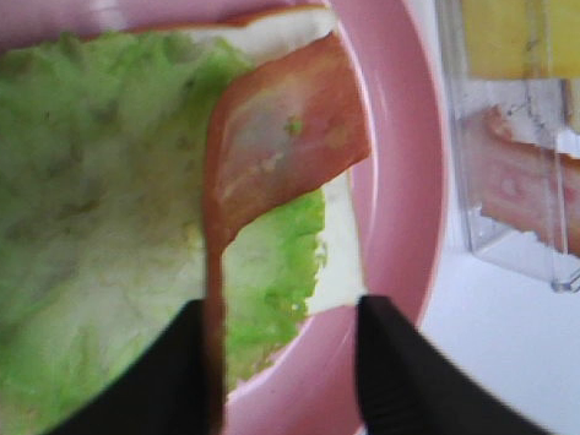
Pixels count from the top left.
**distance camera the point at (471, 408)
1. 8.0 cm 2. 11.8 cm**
1

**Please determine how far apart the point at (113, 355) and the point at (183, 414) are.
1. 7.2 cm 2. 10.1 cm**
1

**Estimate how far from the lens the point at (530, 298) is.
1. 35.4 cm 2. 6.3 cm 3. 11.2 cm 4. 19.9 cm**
1

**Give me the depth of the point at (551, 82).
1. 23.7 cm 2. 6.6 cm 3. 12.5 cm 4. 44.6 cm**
1

